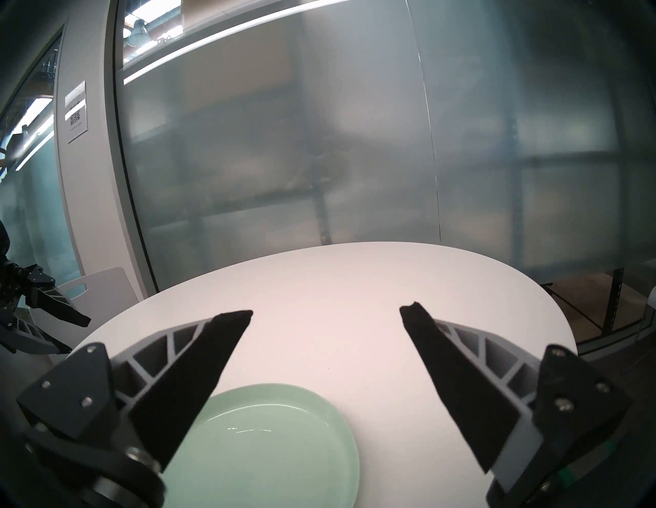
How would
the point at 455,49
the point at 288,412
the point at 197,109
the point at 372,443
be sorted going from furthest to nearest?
the point at 197,109 > the point at 455,49 > the point at 288,412 > the point at 372,443

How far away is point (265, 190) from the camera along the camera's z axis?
1007 millimetres

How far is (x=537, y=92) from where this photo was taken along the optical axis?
0.728 metres

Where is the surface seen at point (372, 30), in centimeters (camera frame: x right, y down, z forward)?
(17.3, -78.1, 78.3)

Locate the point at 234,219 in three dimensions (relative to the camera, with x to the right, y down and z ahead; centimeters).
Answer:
(-38.9, -12.6, 106.1)

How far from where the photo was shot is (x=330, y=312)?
41.8cm

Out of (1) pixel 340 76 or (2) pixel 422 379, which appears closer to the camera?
(2) pixel 422 379

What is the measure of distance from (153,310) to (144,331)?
4.55 inches

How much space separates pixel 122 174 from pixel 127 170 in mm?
34

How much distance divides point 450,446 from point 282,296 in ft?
1.336

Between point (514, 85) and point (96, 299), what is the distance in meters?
1.761

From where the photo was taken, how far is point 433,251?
2.093 ft

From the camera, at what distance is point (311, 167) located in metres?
0.950

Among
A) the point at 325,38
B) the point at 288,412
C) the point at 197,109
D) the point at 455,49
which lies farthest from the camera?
the point at 197,109

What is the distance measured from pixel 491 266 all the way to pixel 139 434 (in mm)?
578

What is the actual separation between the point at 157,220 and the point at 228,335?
129.0cm

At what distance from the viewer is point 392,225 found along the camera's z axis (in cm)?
95.1

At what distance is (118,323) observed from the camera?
0.496m

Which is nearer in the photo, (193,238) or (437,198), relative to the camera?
(437,198)

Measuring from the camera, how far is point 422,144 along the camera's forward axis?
85.6 centimetres

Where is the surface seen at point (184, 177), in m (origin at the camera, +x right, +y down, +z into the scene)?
(-0.615, -0.312, 1.045)

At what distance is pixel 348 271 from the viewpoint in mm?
607

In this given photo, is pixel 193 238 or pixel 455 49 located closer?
pixel 455 49
